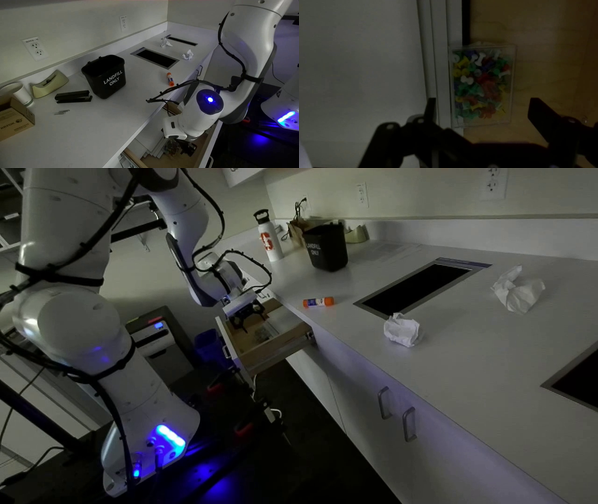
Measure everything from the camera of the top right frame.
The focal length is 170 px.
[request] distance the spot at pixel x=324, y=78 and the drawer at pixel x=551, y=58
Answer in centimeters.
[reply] 28.2 centimeters.
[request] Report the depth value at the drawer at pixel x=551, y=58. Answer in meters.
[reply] 0.193 meters.
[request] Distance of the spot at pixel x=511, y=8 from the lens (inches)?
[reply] 7.1 inches.
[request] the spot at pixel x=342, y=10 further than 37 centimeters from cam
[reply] No.
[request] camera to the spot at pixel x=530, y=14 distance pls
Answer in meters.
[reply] 0.181 meters.
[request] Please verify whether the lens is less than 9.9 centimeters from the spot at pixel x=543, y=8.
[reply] No.
